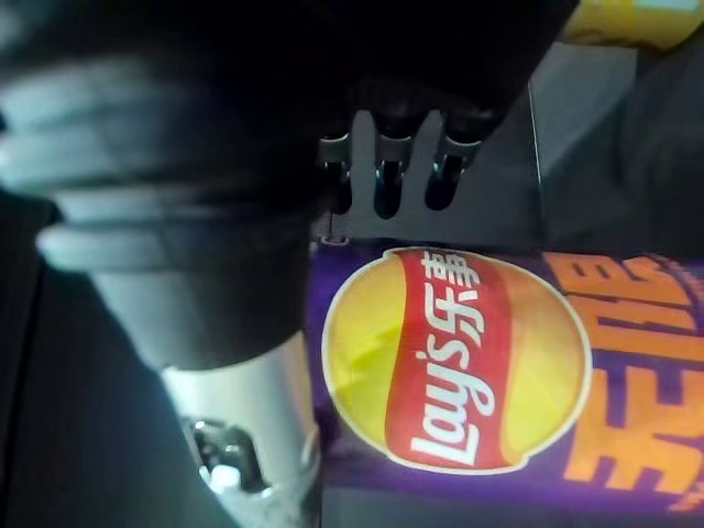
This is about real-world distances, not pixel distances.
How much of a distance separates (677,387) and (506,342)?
37 mm

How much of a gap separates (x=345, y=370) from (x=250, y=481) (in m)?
0.029

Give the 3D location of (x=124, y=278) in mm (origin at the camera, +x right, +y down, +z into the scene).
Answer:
(-33, 0, 50)

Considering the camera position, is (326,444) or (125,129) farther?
(326,444)

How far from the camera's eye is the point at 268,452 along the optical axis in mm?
66

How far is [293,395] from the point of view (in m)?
0.065

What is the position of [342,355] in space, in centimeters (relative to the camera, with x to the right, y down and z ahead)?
(0.0, 1.8, 7.5)

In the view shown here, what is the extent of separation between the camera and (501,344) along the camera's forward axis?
7.8 cm

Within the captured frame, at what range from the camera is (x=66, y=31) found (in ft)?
0.117

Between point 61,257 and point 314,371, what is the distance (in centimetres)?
5.0

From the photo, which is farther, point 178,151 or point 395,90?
point 395,90

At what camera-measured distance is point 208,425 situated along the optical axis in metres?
0.062

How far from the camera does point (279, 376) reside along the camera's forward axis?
6.2 cm

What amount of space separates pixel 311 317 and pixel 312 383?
0.048 feet

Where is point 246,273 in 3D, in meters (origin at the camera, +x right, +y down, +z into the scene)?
(-0.015, -0.001, 0.052)

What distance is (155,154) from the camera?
0.141ft

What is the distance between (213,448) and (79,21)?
0.221ft

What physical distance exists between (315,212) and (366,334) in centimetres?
3.3

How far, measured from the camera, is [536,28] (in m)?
0.061

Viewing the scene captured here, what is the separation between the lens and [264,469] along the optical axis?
6.7 cm

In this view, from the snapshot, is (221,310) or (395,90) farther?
(395,90)
